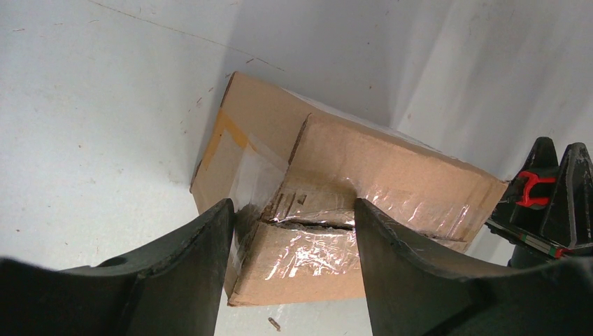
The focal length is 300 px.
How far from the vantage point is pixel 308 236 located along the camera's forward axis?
142 mm

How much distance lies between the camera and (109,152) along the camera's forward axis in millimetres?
199

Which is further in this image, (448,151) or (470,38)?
(448,151)

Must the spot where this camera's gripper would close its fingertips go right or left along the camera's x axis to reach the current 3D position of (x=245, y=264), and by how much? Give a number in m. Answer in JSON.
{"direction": "left", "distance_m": 0.021}

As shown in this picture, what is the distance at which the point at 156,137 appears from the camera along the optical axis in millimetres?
208

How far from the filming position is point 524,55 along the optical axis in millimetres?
364

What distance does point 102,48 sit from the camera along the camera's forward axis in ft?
0.579

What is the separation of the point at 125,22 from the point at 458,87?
1.046 feet

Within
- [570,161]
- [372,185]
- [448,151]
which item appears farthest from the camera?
[448,151]

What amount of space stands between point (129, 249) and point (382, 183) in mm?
197

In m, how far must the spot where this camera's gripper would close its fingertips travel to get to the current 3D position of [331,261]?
0.037

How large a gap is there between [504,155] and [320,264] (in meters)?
0.403

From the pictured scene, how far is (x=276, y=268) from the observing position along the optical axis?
0.141m

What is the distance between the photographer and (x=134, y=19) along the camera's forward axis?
0.584 feet

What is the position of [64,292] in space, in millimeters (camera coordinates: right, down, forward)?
(-35, 19, 45)

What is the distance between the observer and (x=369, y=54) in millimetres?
262

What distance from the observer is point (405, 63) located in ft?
0.931

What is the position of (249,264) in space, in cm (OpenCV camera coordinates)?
(-2.2, 4.3, 13.4)

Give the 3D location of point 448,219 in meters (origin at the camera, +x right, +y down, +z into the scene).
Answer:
(0.096, 0.032, 0.192)

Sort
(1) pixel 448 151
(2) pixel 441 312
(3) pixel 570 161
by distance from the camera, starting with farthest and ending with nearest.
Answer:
1. (1) pixel 448 151
2. (3) pixel 570 161
3. (2) pixel 441 312

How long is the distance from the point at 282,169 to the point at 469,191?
132 millimetres

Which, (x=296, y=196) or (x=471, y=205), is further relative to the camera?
(x=471, y=205)

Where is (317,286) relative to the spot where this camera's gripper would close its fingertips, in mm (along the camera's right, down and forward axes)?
(13, 45, 11)

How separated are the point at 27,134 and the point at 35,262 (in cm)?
9.0

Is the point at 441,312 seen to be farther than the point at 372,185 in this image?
No

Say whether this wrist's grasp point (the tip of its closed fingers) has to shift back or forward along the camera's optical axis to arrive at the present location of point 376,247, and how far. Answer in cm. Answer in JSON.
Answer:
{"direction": "back", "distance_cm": 4.1}
